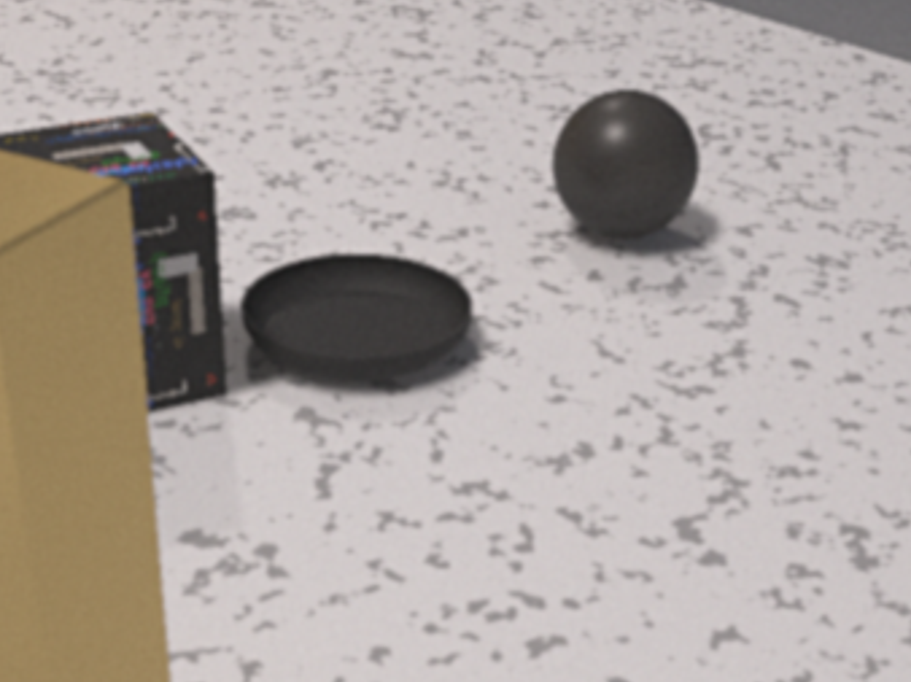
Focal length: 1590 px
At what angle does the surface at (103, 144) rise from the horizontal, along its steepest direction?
About 0 degrees
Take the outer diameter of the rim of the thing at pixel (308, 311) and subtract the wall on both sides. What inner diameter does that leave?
About 0.069m
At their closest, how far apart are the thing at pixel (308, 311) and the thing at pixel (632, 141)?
About 0.065m
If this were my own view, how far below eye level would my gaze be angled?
About 28 degrees
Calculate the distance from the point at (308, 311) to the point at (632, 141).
About 0.126m
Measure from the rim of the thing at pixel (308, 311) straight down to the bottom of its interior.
About 0.011m
